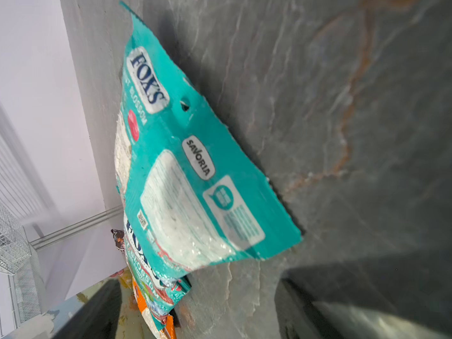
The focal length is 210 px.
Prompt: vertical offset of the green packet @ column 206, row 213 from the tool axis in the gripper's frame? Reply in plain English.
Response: To bring the jaws onto the green packet @ column 206, row 213 vertically in the wrist view, the gripper should travel 2.6 centimeters up.

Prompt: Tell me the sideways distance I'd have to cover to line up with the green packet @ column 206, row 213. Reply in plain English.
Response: Centering the tool tip on the green packet @ column 206, row 213 calls for a sideways translation of 0.4 centimeters to the right.

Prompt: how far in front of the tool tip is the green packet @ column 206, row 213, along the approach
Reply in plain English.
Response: For the fingertips to be even with the green packet @ column 206, row 213, the arm must advance 1.9 centimeters.

